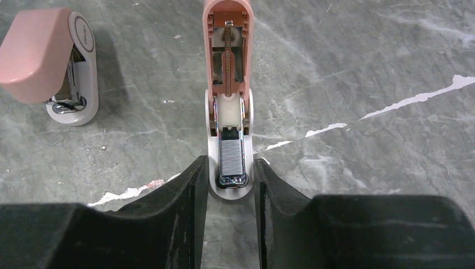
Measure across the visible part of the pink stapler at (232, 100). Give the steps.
Real size ≈ 2.6 cm
Opposite edges: (205, 100), (252, 100)
Size in the image = 252 - 205 = 47 px
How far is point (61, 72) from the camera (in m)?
0.122
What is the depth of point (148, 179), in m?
0.150
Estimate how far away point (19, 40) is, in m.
0.117
